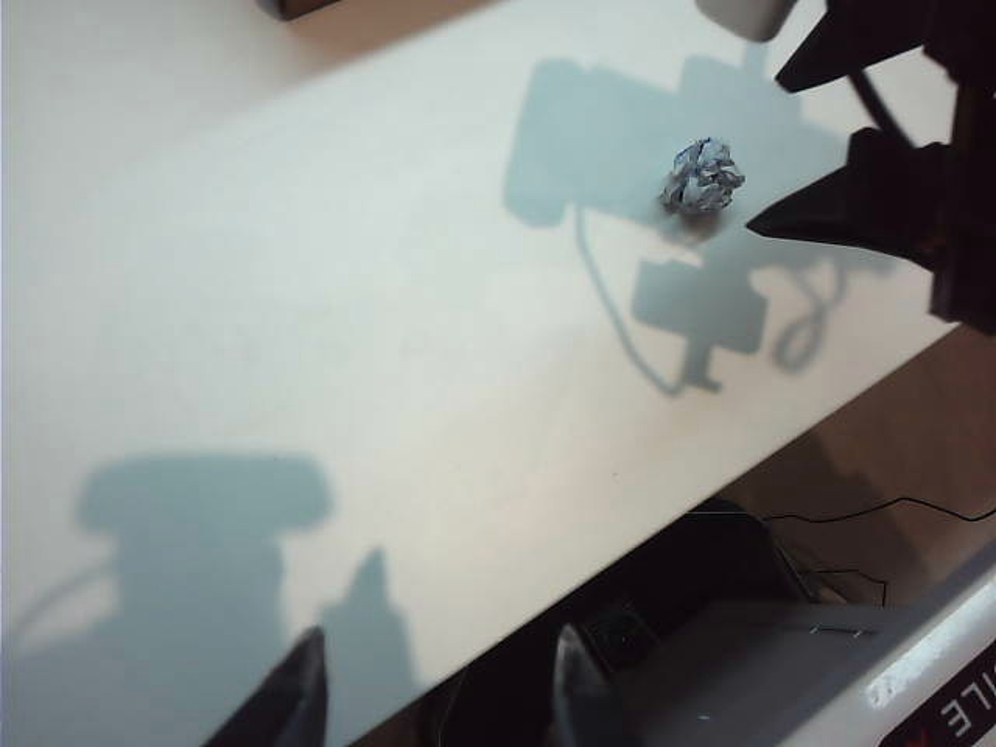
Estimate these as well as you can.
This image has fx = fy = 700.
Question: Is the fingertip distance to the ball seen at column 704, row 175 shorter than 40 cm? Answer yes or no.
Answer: Yes.

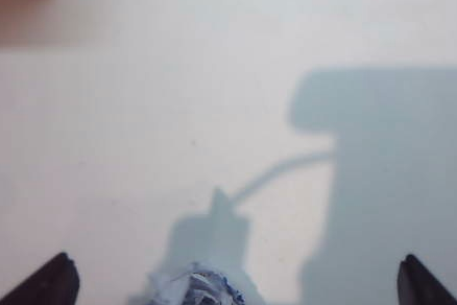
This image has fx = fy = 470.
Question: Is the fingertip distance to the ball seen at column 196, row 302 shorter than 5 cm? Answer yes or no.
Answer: No.

